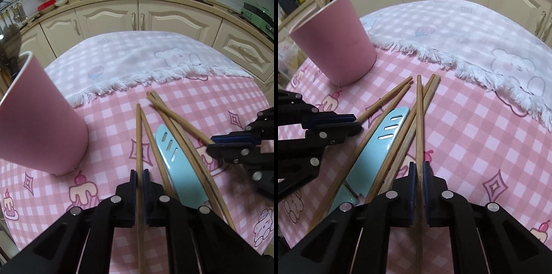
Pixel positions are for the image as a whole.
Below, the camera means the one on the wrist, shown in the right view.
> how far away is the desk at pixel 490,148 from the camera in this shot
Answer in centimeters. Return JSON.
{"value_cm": 12.3}
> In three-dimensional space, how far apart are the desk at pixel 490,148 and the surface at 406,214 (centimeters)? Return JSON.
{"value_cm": 9.4}
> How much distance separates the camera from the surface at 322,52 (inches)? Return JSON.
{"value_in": 4.6}
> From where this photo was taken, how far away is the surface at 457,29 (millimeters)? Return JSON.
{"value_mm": 172}
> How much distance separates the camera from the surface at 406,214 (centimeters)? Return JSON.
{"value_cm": 7.2}
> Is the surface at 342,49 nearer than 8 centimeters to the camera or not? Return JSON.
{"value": false}
